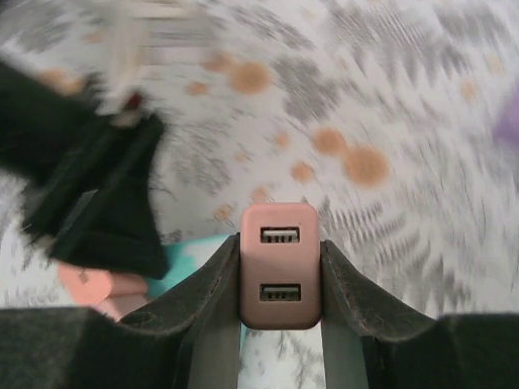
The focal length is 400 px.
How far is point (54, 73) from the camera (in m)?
0.41
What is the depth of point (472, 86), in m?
0.38
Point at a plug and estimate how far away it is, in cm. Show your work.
Location: (280, 289)
Edges: (280, 203), (280, 328)
Size in the image = 328 − 203 = 125 px
True size ≈ 3.7 cm
Distance = focal length × true size ÷ size in the image = 400 × 3.7 ÷ 125 = 11.8 cm
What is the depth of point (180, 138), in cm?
37.4
